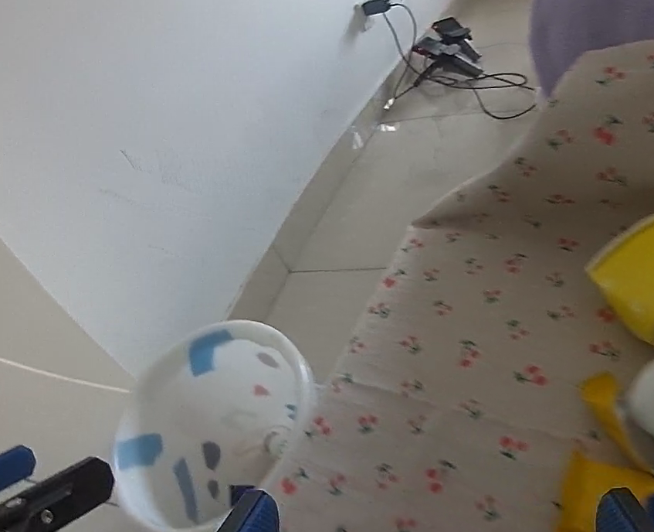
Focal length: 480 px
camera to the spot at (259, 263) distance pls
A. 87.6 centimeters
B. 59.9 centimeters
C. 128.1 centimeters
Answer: A
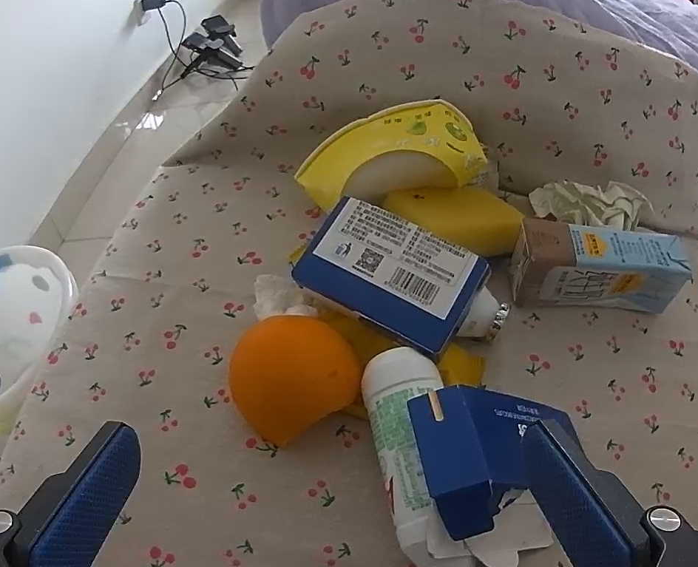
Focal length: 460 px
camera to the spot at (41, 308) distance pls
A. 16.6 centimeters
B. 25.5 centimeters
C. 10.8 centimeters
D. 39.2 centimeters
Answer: D
